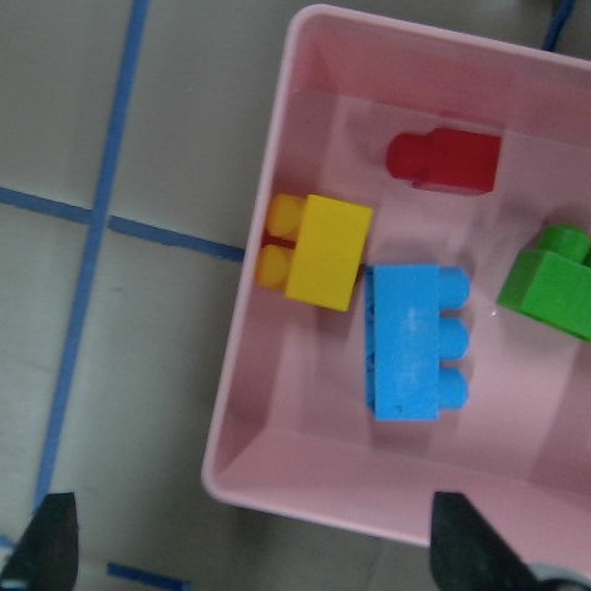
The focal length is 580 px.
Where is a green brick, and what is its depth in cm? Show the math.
Position in the image: (559, 282)
Endpoints: (552, 326), (588, 239)
Span in the image = sqrt((588 - 552)^2 + (326 - 239)^2) = 94 px
Physical span: about 5.6 cm
Depth = focal length * physical span / span in the image = 580 * 5.6 / 94 = 34.6 cm
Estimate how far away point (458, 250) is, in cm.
37.0
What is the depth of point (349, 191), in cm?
37.0
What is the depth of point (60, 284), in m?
0.385
